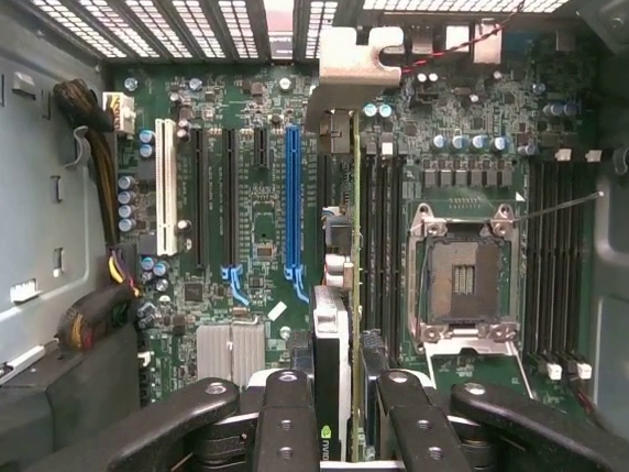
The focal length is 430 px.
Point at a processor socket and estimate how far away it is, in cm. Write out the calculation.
Location: (458, 274)
Edges: (406, 277), (517, 279)
Size in pixels = sqrt((517 - 406)^2 + (279 - 277)^2) = 111 px
Actual size: about 7.8 cm
Distance from the camera = focal length * actual size / size in pixels = 430 * 7.8 / 111 = 30.2 cm
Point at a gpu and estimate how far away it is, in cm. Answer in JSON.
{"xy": [332, 358], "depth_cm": 13.8}
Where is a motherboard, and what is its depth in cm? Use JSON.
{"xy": [255, 165], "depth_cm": 28.1}
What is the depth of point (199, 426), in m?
0.09
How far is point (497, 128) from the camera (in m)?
0.29
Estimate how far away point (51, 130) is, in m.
0.22
